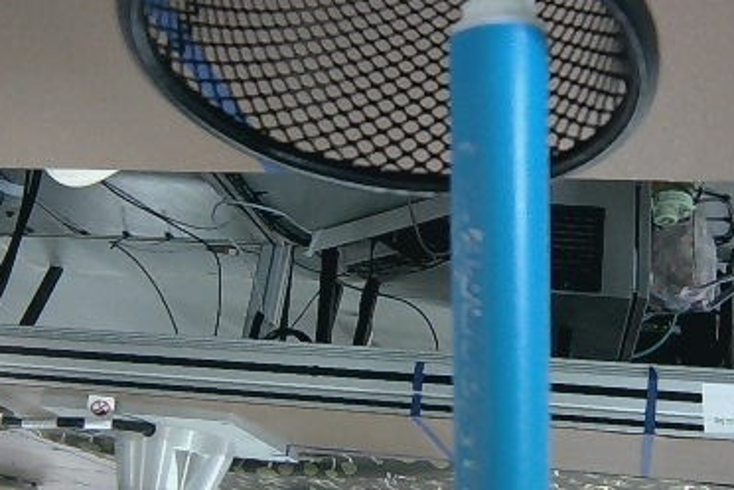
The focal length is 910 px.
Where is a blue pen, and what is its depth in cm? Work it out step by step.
Position in the image: (502, 356)
Endpoints: (455, 353), (550, 352)
Apparent size = sqrt((550 - 455)^2 + (353 - 352)^2) = 95 px
Actual size ≈ 1.3 cm
Distance from the camera = focal length * actual size / apparent size = 910 * 1.3 / 95 = 12.5 cm
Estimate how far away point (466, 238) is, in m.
0.12
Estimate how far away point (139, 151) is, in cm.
41.3
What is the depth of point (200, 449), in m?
1.14
